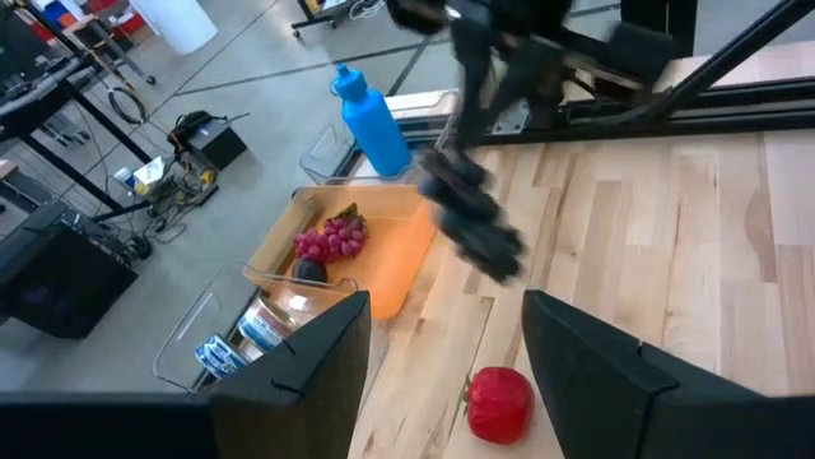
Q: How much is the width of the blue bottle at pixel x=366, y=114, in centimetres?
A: 6.6
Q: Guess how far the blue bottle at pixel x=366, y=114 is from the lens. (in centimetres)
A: 64.4
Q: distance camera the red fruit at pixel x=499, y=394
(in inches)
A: 14.4
